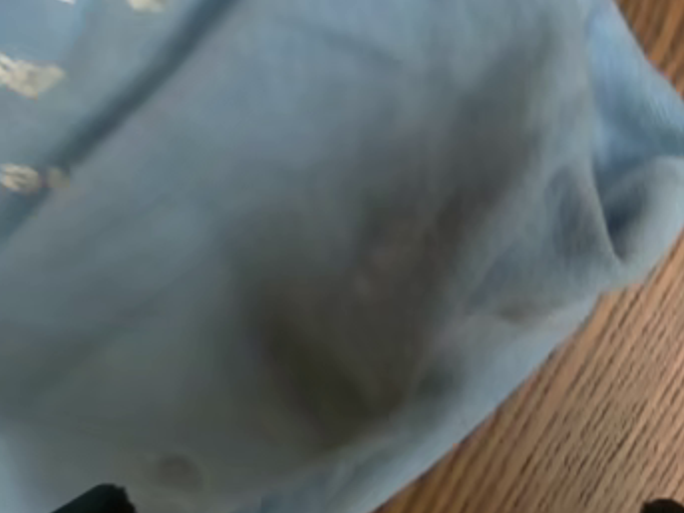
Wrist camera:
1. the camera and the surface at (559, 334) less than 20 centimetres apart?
Yep.
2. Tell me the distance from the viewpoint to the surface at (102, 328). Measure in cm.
About 14 centimetres.
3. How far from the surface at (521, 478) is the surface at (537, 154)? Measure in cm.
About 8 centimetres.
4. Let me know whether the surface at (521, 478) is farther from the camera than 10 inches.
Nope.
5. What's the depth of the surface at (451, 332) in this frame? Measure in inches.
About 6 inches.
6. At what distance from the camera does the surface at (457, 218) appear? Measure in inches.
About 5 inches.
